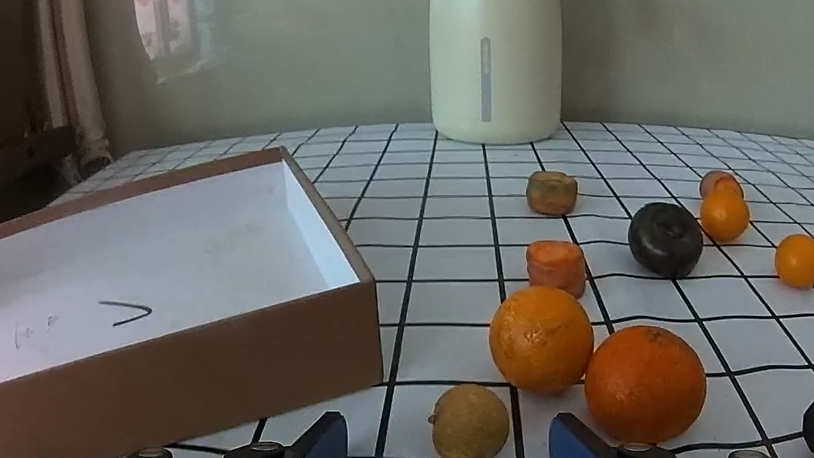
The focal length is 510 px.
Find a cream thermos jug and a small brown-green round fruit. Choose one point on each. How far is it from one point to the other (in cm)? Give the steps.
Cream thermos jug: pixel (496, 20), depth ≈ 40.8 cm
Small brown-green round fruit: pixel (469, 418), depth ≈ 15.1 cm
Difference in the image plane ≈ 28.8 cm
Depth difference = 40.8 - 15.1 = 25.7 cm
Distance = √(difference in the image plane² + depth difference²) = √(28.8² + 25.7²) = 38.6 cm
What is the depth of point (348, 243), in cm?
20.2
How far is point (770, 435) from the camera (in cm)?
16.0
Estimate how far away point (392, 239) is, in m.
0.31
